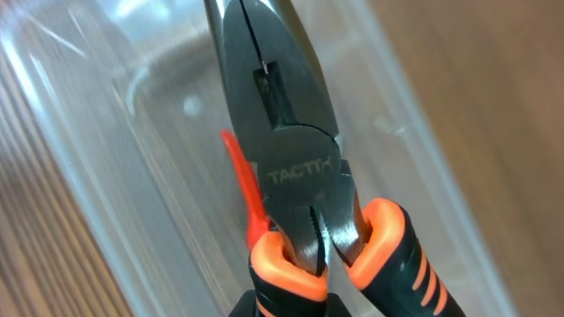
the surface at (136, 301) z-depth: 29.0 centimeters
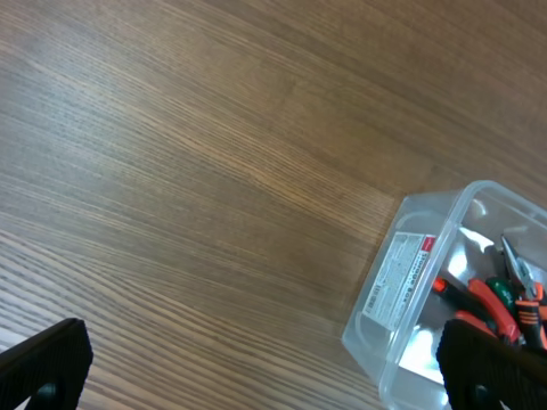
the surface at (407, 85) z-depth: 36.8 centimeters
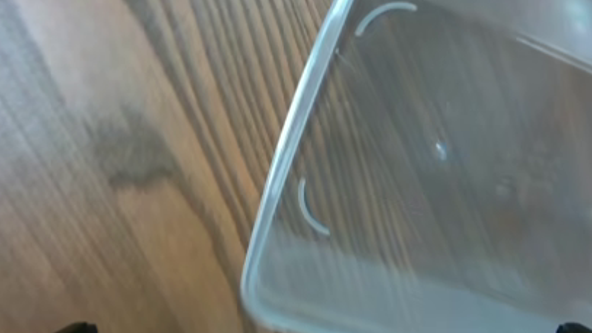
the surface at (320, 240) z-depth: 29.9 centimeters
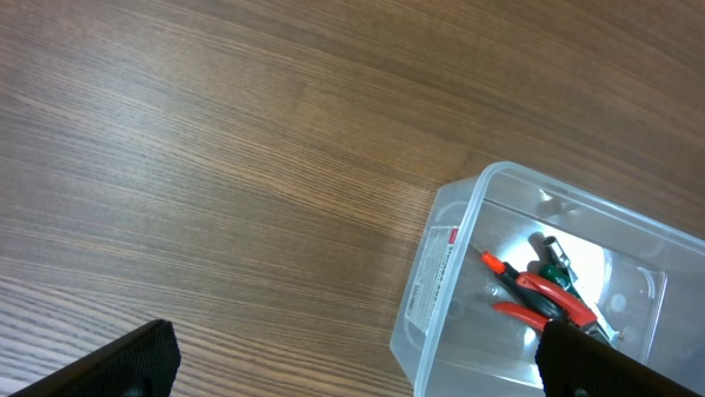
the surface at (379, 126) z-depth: 35.1 centimeters
